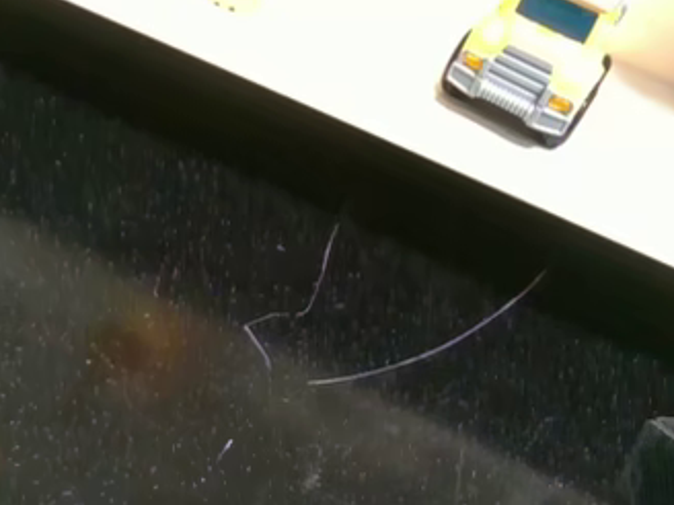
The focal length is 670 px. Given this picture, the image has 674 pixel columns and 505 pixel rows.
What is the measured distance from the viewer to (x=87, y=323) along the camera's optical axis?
26.9 cm

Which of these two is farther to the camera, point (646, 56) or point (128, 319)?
point (646, 56)

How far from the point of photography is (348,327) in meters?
0.318

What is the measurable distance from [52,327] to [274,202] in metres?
0.147

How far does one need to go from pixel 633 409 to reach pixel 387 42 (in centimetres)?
22.1

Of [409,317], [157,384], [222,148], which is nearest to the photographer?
[157,384]

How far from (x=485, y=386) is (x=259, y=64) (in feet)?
0.594

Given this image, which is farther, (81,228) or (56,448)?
(81,228)

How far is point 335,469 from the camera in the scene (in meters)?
0.259

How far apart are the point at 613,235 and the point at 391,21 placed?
0.166 meters

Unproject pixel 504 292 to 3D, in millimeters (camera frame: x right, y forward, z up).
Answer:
(91, 377, -22)

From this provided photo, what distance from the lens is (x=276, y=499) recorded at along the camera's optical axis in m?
0.241

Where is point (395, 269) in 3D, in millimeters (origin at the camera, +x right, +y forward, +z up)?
(30, 361, -9)

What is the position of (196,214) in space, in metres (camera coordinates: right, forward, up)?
(-0.074, 0.341, 0.020)

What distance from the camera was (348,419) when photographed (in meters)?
0.278

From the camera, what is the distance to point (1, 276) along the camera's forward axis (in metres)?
0.271

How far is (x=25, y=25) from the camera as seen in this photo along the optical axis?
0.419 metres

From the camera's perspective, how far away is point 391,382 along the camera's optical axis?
11.86 inches

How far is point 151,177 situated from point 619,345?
26.9cm

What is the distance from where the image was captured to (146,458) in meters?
0.235

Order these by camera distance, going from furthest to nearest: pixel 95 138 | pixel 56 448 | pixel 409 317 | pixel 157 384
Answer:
1. pixel 95 138
2. pixel 409 317
3. pixel 157 384
4. pixel 56 448

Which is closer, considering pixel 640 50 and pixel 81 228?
pixel 81 228

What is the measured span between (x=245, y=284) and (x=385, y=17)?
171 mm
